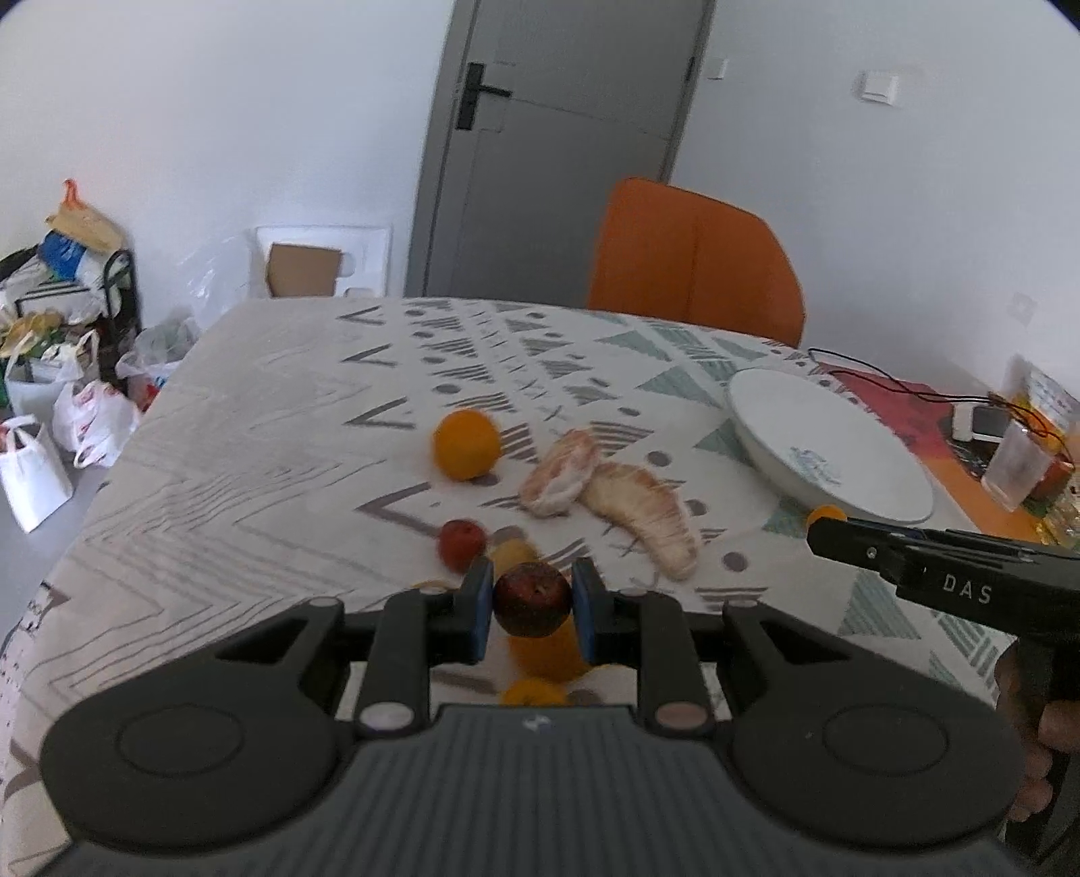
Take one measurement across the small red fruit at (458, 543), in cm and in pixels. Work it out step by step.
True span ≈ 2.5 cm
Opposite edges: (442, 562), (477, 523)
Span in pixels = √((477 - 442)² + (562 - 523)²) = 52 px
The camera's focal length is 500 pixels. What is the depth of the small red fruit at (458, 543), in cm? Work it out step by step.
Distance = focal length · true span / span in pixels = 500 · 2.5 / 52 = 24.0 cm
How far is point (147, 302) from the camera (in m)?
1.316
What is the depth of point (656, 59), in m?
1.329
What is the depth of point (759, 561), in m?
0.276
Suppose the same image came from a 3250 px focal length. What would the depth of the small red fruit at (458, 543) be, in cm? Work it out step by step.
Distance = focal length · true span / span in pixels = 3250 · 2.5 / 52 = 156.2 cm
